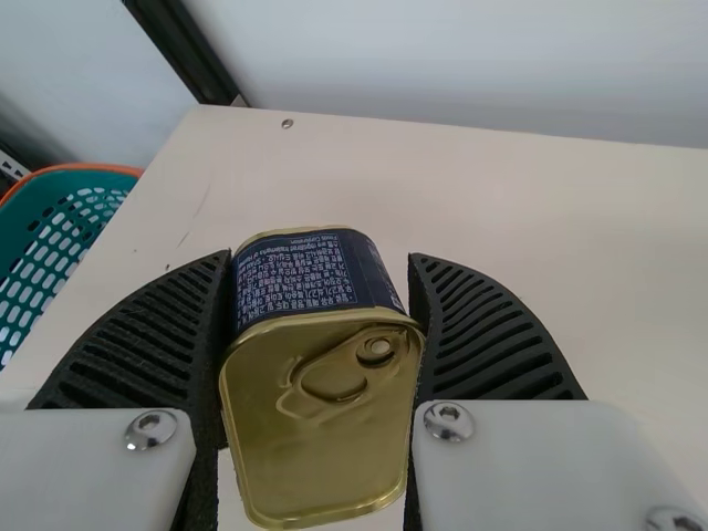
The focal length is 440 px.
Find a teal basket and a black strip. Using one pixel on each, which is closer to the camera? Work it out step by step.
Teal basket: pixel (58, 215), depth ≈ 75.4 cm
Black strip: pixel (166, 21), depth ≈ 49.9 cm
Comparison: 49.9 < 75.4
Answer: black strip
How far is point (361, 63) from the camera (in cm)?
47.4
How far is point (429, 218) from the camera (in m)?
0.381
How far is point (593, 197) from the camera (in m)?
0.342
